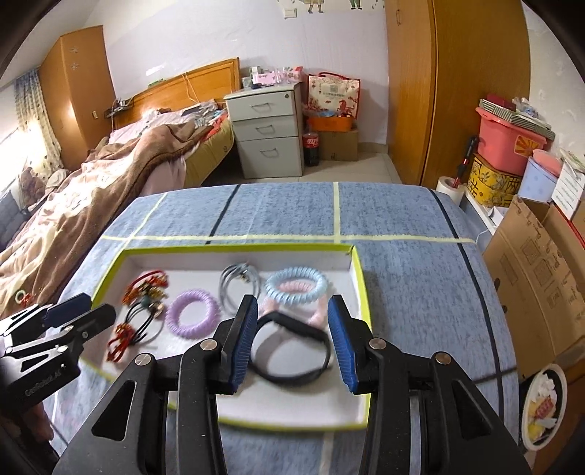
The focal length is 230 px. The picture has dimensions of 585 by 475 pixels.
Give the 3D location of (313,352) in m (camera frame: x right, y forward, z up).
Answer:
(0.018, 0.162, -0.084)

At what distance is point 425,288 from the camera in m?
0.188

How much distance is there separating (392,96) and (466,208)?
900 millimetres

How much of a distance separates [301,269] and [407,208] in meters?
0.173

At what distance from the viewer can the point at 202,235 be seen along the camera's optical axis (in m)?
0.278

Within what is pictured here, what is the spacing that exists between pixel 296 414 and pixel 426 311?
140 mm

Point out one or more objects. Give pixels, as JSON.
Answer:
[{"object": "bowl", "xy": [543, 405]}, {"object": "purple coil tie", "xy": [191, 314]}, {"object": "black band", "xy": [292, 351]}, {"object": "light-blue coil tie", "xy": [296, 287]}]

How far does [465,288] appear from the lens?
17.7 centimetres

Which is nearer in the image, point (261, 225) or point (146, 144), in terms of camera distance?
point (261, 225)

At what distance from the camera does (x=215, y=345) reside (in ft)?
0.252

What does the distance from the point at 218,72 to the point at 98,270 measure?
63.68 inches

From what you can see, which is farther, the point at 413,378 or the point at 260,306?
the point at 260,306

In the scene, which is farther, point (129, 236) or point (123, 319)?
point (129, 236)

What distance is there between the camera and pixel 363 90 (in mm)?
1252

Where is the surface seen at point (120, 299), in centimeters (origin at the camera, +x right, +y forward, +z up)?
(-20.9, 21.2, -6.6)

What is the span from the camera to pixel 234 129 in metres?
1.172

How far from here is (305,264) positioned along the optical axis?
8.48 inches

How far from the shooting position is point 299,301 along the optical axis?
0.616 feet
